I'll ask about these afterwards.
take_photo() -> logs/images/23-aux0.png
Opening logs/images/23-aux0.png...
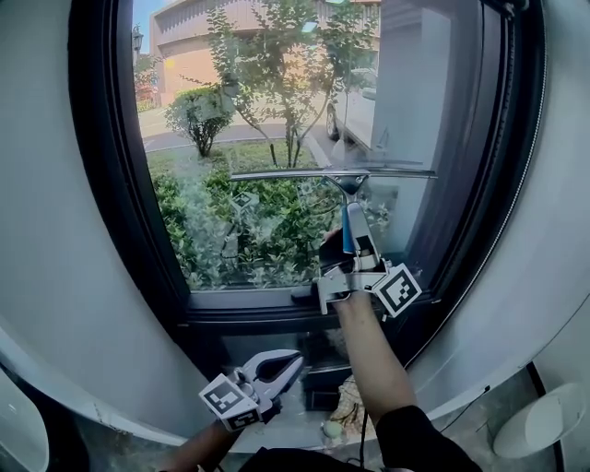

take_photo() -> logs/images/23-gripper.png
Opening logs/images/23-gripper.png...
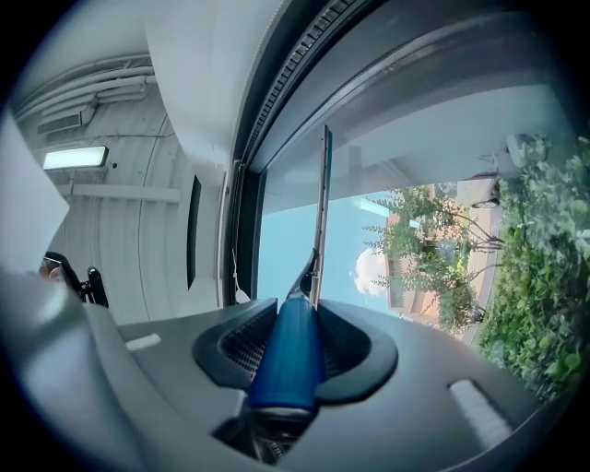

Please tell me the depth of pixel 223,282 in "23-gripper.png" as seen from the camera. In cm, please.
47.4 centimeters.
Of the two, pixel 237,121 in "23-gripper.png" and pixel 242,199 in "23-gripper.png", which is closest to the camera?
Pixel 237,121 in "23-gripper.png".
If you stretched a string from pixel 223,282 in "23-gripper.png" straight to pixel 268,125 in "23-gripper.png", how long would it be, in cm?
roughly 52.1 centimeters
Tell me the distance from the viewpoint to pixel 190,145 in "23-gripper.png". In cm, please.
Roughly 40.2 centimeters from the viewpoint.
